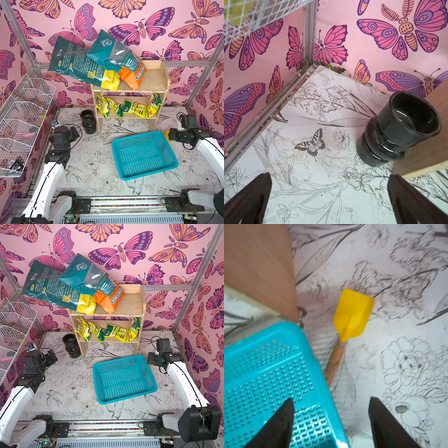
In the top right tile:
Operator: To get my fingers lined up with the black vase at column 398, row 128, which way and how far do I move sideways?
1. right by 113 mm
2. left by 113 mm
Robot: 1.
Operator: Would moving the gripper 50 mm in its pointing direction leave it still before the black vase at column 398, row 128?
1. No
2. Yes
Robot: 2.
